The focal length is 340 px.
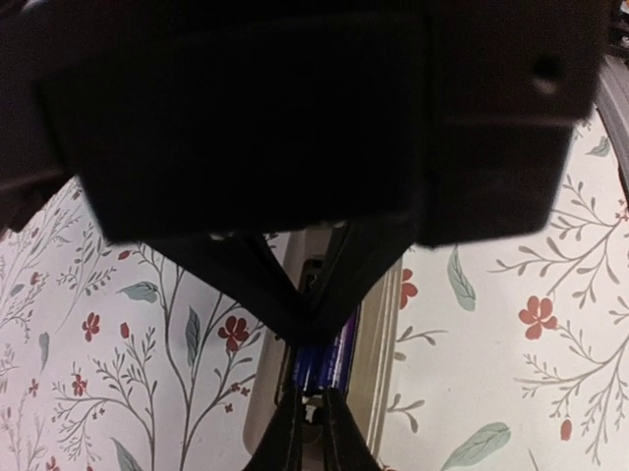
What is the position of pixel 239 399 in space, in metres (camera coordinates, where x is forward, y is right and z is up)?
(0.126, -0.030, -0.071)

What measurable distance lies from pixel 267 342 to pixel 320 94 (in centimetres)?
11.6

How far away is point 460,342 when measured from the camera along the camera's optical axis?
0.118 meters

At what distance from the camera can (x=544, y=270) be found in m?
0.123

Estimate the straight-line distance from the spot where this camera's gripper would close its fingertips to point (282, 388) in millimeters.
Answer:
15

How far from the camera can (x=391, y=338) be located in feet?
0.373

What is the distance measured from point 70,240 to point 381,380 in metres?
0.230

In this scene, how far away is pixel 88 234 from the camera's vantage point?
202mm

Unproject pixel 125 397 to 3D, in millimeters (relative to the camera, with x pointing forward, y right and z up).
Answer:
(135, -92, -83)

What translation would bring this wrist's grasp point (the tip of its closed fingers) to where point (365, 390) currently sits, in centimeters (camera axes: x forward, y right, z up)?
(0.7, 1.7, 0.0)

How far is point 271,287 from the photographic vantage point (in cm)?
8.8

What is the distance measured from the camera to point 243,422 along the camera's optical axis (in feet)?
0.394

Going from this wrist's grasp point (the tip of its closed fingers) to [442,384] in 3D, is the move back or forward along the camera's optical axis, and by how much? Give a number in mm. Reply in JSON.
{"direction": "forward", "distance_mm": 18}

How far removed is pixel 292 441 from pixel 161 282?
4.91 inches

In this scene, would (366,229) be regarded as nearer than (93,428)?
Yes

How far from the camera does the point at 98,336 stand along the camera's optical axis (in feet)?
0.514

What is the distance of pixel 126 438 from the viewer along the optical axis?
123mm

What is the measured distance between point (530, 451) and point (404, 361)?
6.4 centimetres

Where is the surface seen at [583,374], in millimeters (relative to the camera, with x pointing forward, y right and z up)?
(96, 109, -58)

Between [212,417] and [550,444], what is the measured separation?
5.42 inches

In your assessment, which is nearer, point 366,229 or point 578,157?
point 366,229

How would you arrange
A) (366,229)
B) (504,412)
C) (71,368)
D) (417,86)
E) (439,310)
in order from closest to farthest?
(417,86) < (366,229) < (504,412) < (439,310) < (71,368)

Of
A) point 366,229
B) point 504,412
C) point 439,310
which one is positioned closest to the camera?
point 366,229

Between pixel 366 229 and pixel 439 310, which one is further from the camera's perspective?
pixel 439 310

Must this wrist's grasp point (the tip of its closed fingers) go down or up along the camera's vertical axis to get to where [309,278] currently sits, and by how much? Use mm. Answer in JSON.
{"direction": "up", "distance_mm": 34}

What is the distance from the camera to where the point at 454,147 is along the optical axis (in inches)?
1.01
